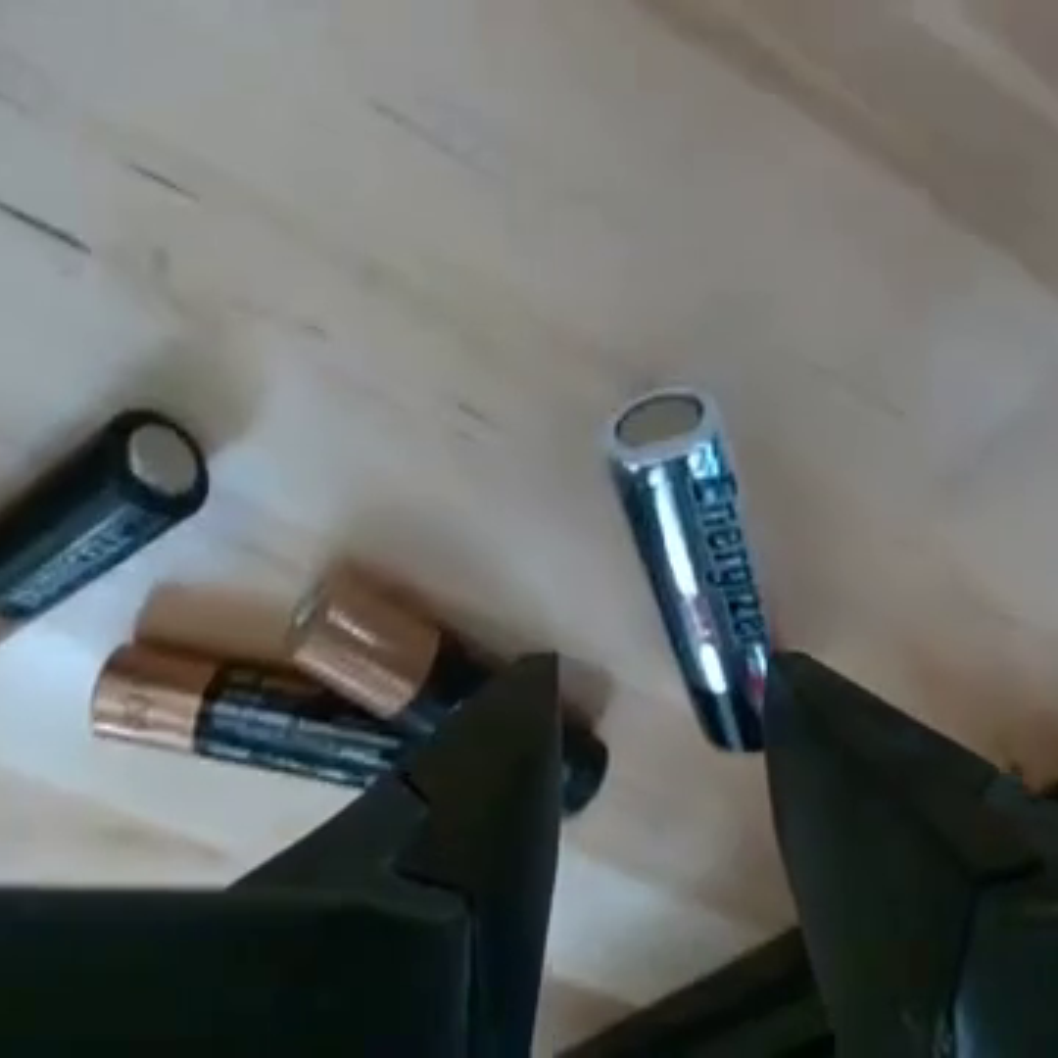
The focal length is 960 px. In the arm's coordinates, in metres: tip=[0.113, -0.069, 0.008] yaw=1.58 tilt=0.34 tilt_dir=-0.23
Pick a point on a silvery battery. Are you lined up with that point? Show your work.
Silvery battery: at (686, 574)
Going straight down, the gripper lands at: (655, 645)
Offset right in the image ~ 0.003 m
Offset up in the image ~ 0.013 m
Image right, in the arm's axes = (cos(yaw), sin(yaw)) = (cos(1.58), sin(1.58)) = (-0.009, 1.000)
Image up, in the arm's axes = (-sin(yaw), cos(yaw)) = (-1.000, -0.009)
Move = offset right * image right + offset up * image up = 0.003 * (-0.009, 1.000) + 0.013 * (-1.000, -0.009) = (-0.013, 0.003) m
Goal = tip + move = (0.113, -0.069) + (-0.013, 0.003) = (0.100, -0.066) m
Length of the move = sqrt((-0.013)**2 + 0.003**2) = 0.013 m
Lined up (within 0.02 m)? 0.013 < 0.02, so yes
